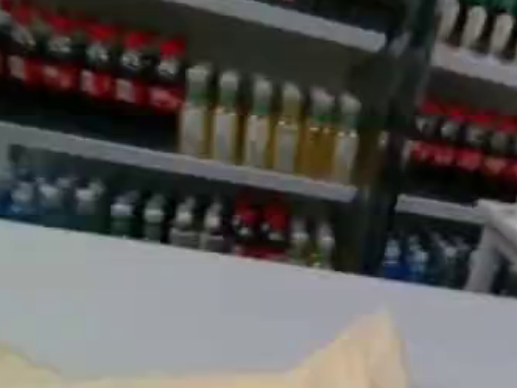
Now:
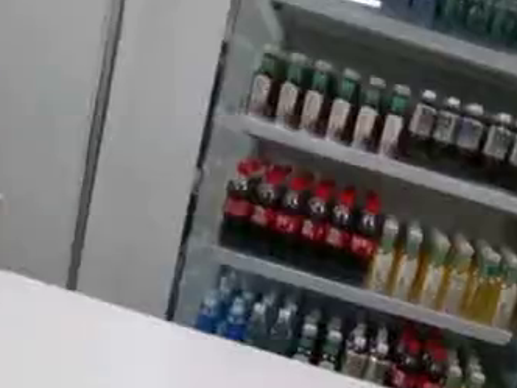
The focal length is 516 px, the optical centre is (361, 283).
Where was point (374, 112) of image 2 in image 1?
out of view
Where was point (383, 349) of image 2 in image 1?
[213, 223]
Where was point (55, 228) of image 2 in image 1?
out of view
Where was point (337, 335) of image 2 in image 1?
[156, 214]
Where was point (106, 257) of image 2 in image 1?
out of view
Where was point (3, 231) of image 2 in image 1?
out of view
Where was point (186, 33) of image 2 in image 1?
out of view
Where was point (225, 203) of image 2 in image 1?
out of view
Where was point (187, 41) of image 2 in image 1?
out of view
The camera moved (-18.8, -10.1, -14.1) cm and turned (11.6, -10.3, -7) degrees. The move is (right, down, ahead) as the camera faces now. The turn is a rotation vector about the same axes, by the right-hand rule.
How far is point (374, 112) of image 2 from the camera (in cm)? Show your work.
Same point in image 1: out of view, so can't triangulate
Depth by eye ≈ 136.6 cm
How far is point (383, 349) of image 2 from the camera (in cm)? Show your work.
Same point in image 1: (213, 223)
Lens distortion: small
With the camera's turn undone = (213, 223) rotated by (-11.6, 10.3, 7) degrees = (312, 317)
Disparity in x = 312 - 383 = -71 px
Pixels from centre = 312 - 361 = -49 px
Depth = (focal length × move right - pixels from centre × move ahead) / disparity = (516 × (-18.8) - (-49) × (-14.1)) / (-71) = (-9700.8 - 690.9) / (-71) = -10391.7 / (-71) = 146.4 cm
